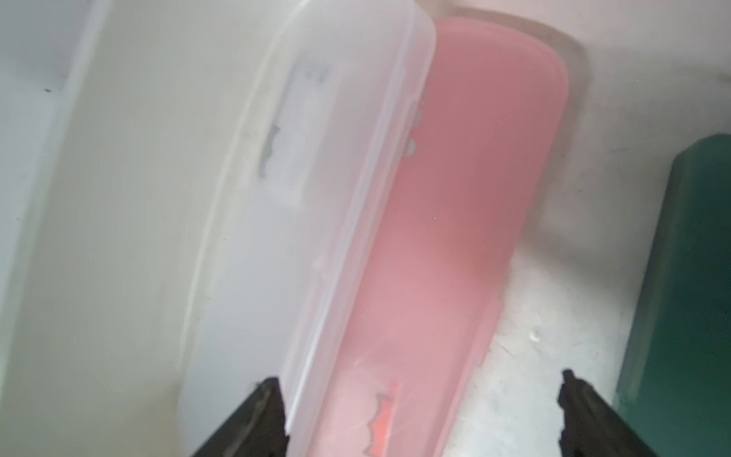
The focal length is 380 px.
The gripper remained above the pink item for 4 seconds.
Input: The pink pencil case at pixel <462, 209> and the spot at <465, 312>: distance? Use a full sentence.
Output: The spot at <465, 312> lies at a distance from the pink pencil case at pixel <462, 209> of about 4.0 centimetres.
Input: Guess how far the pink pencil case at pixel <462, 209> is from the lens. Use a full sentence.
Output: The z-distance from the camera to the pink pencil case at pixel <462, 209> is 15.4 centimetres.
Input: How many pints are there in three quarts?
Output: Six pints
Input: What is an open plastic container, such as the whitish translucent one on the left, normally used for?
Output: It is normally used for holding and storing items.
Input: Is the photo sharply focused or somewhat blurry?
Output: Somewhat blurry
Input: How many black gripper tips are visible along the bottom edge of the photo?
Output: Two
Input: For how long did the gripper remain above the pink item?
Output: 4 seconds
